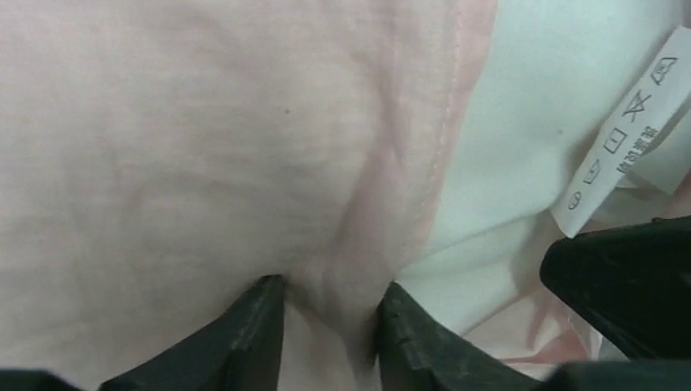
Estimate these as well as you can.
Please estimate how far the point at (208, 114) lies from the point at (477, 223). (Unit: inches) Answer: Roughly 2.9 in
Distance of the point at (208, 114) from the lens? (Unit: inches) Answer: Roughly 4.5 in
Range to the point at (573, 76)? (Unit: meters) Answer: Roughly 0.126 m
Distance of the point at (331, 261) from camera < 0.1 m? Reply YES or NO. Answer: NO
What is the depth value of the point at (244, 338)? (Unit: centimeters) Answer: Roughly 9.7 cm
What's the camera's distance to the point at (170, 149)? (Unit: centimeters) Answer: Roughly 11.6 cm
